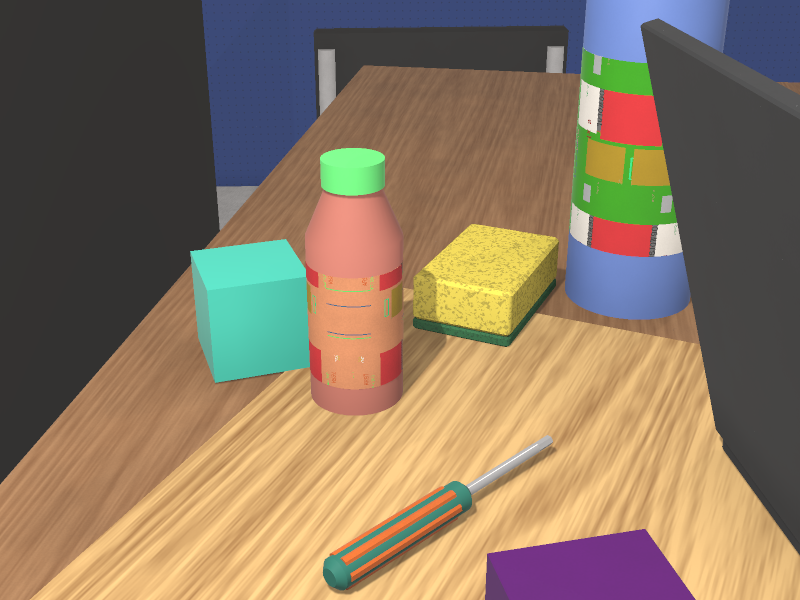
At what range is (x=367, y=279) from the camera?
486 millimetres

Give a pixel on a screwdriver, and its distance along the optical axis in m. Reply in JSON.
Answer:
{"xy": [412, 525], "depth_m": 0.419}

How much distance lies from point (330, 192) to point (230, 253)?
107mm

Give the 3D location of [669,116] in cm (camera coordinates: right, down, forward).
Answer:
(10.4, -7.1, 40.5)

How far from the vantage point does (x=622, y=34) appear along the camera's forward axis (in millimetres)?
552

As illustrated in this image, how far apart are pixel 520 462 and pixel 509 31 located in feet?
4.48

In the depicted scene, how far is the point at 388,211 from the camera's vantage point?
1.606 ft

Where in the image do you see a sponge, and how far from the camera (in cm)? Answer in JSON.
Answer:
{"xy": [485, 284], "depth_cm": 57.7}

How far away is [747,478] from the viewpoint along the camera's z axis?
0.46 m

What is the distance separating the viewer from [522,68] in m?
1.75

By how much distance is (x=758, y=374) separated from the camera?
0.40 metres

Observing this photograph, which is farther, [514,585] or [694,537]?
[694,537]

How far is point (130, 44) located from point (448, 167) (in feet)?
1.21

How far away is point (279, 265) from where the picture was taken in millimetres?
551

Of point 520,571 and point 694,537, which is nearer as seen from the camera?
point 520,571

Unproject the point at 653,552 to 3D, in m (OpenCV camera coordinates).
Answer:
(0.082, 0.082, 0.341)

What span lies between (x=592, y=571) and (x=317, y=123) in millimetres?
712

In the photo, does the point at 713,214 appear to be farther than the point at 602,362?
No

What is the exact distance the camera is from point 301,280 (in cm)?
53.8
